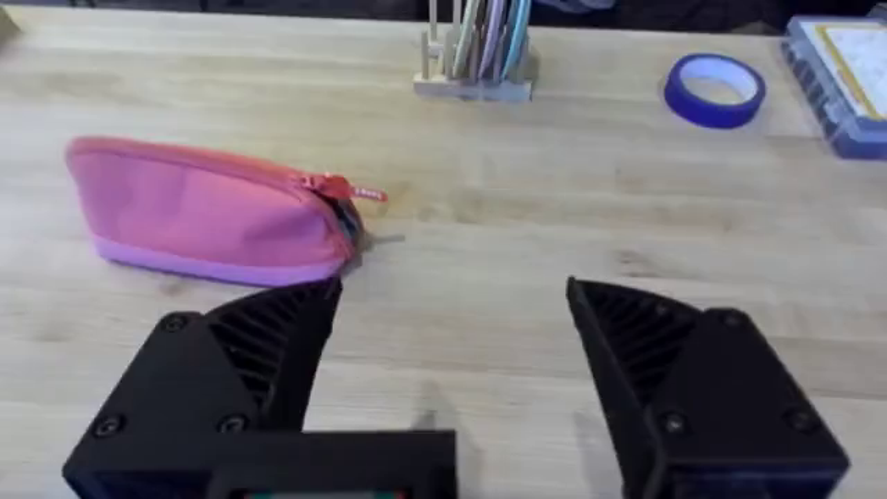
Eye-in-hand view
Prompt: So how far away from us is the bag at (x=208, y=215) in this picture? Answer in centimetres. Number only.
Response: 38.4

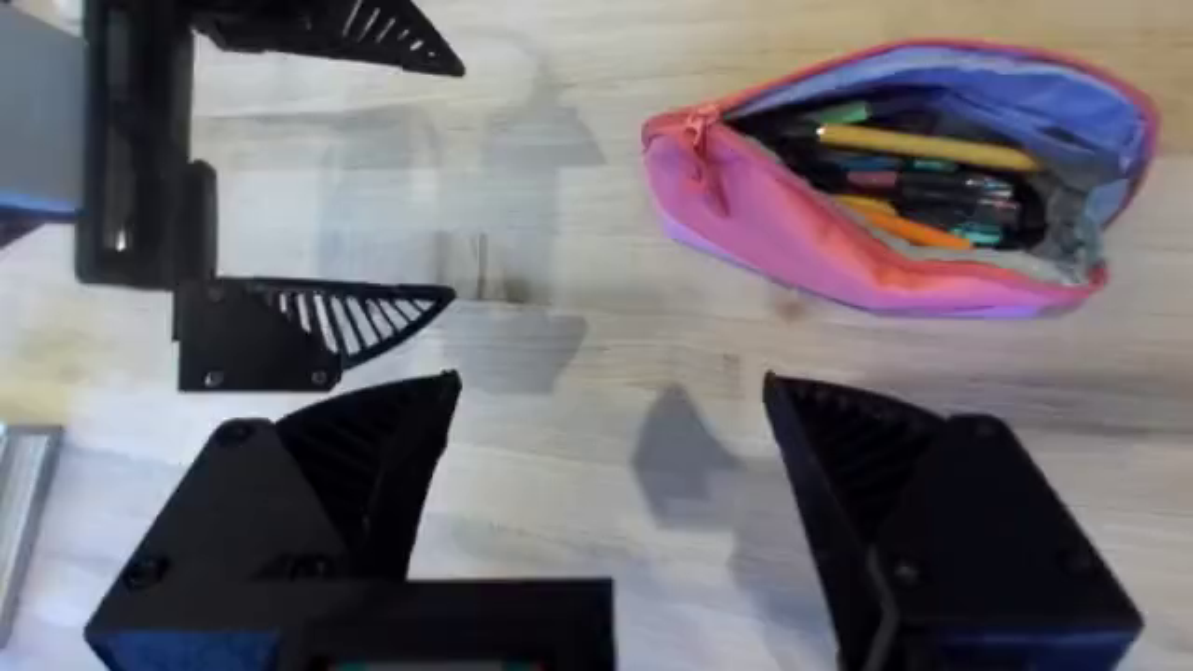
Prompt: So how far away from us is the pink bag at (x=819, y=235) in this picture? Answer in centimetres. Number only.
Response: 30.3

